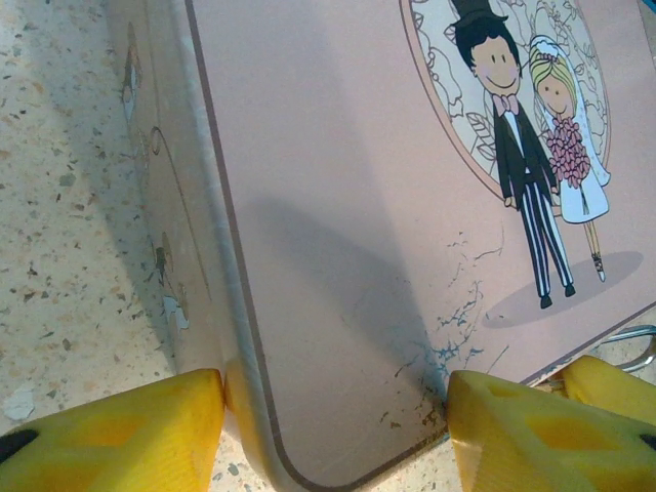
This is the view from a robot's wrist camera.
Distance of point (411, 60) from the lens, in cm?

Close to 10.6 cm.

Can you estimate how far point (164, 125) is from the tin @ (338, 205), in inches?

Close to 1.9 in.

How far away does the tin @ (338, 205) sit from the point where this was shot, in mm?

88 mm or so.

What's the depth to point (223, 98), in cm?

I'd say 7.8 cm.

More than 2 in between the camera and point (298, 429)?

Yep.

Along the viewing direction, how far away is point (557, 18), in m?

That's 0.153 m.

